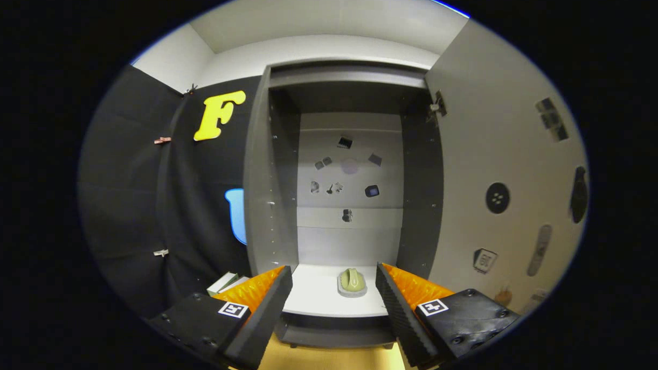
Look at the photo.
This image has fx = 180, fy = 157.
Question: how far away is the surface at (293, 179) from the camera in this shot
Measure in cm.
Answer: 54.3 cm

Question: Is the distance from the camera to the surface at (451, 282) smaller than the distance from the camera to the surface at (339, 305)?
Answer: Yes

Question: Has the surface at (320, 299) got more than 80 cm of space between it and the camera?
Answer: No

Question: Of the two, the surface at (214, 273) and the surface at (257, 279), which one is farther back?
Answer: The surface at (214, 273)

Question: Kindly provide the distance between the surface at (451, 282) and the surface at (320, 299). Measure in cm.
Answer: 29.7 cm

